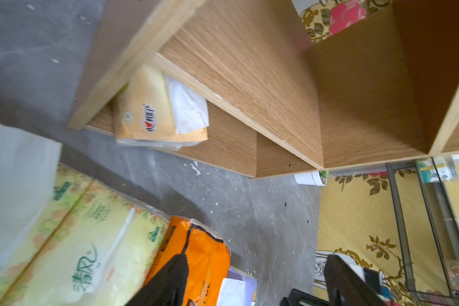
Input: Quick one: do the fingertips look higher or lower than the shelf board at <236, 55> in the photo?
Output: The fingertips are lower in the photo.
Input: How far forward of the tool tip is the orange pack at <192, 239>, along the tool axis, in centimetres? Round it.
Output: About 9 centimetres along the axis.
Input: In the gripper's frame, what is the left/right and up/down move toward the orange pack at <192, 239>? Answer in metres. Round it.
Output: Shift 0.07 metres to the left and 0.09 metres down.
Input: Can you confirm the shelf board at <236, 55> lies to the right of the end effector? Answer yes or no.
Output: no
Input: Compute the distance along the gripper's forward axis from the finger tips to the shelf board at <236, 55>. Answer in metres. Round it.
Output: The shelf board at <236, 55> is 0.13 metres ahead.
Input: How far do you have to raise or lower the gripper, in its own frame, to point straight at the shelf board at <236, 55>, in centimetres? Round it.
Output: The up/down offset of the shelf board at <236, 55> from the tool axis, in gripper coordinates, is 9 centimetres up.
